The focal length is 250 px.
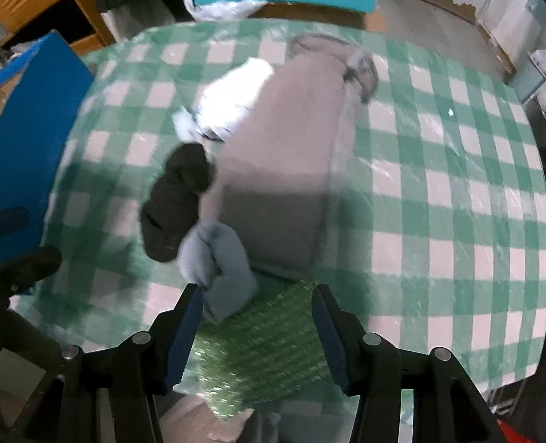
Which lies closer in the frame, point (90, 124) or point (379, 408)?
point (379, 408)

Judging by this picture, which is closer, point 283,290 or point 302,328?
point 302,328

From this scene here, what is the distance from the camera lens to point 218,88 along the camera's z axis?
19.6 cm

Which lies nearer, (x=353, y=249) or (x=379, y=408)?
(x=379, y=408)

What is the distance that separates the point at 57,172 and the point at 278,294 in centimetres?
28.8

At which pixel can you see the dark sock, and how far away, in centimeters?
(174, 205), 16.6 centimeters

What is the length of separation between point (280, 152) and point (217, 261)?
0.298 feet

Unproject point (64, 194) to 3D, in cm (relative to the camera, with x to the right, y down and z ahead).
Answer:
(-21.8, -3.1, 19.7)

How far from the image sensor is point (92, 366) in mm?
57

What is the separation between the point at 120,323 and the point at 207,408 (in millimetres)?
177

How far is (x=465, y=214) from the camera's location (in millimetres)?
200

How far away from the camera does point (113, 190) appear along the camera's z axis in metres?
0.203

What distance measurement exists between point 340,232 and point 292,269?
53mm

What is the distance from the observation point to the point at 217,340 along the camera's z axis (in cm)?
15.4

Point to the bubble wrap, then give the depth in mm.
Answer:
(264, 348), 153 mm

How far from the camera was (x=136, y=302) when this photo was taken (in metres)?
0.180

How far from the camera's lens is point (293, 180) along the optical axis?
18.2 cm

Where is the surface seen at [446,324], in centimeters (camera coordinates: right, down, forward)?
(15.7, 9.0, 17.2)

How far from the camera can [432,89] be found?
0.226 metres

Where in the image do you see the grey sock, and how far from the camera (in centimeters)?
[223,266], 15.1 centimeters
